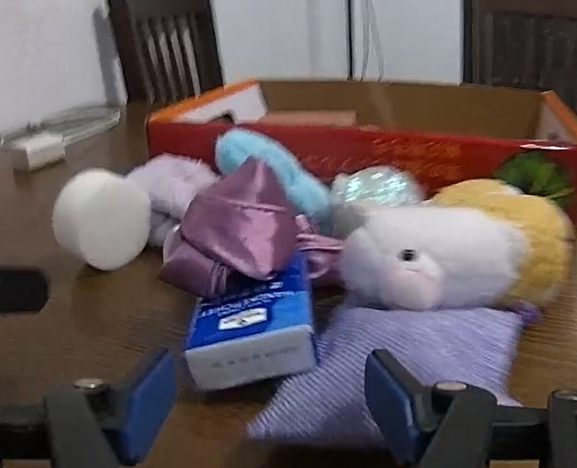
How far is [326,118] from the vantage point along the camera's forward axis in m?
0.553

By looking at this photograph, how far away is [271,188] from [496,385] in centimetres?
12.3

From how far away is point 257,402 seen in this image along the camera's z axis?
8.53 inches

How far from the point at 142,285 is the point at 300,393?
0.510 ft

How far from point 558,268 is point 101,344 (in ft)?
0.755

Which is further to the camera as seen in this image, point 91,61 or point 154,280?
point 91,61

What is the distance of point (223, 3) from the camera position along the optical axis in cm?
140.5

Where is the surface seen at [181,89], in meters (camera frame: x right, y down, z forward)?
(-0.237, -0.324, 1.161)

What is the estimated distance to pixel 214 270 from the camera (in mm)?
229

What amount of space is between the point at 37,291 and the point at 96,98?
0.918m

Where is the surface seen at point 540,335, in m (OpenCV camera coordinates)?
(0.126, 0.050, 0.246)

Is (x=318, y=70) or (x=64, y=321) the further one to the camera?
(x=318, y=70)

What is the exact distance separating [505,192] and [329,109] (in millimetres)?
344

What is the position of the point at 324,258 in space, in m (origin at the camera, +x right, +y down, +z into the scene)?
(0.018, 0.013, 0.271)

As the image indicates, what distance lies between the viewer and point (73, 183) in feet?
1.027

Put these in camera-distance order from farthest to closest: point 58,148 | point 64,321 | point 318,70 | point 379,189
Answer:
point 318,70 > point 58,148 > point 379,189 > point 64,321

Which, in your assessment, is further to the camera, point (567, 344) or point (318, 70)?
point (318, 70)

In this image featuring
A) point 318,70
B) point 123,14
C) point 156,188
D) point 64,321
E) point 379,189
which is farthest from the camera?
point 318,70

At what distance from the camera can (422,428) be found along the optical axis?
90 millimetres

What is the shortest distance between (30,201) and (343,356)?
0.380m

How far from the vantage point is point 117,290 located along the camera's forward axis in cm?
30.6

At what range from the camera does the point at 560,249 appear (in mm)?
241

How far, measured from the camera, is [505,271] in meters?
0.231
